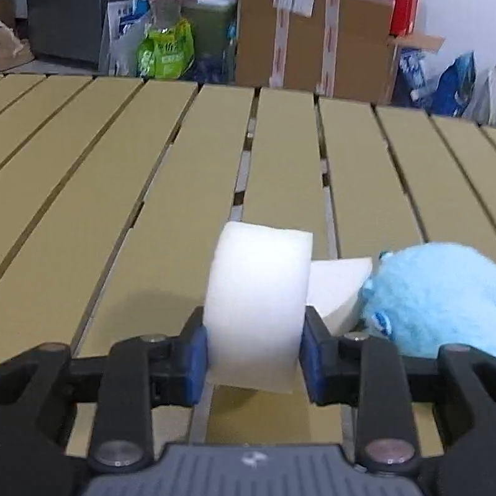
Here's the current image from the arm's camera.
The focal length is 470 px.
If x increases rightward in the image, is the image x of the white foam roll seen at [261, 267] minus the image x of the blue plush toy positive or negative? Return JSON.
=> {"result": "negative"}
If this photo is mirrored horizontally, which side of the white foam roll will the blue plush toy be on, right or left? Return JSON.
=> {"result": "left"}
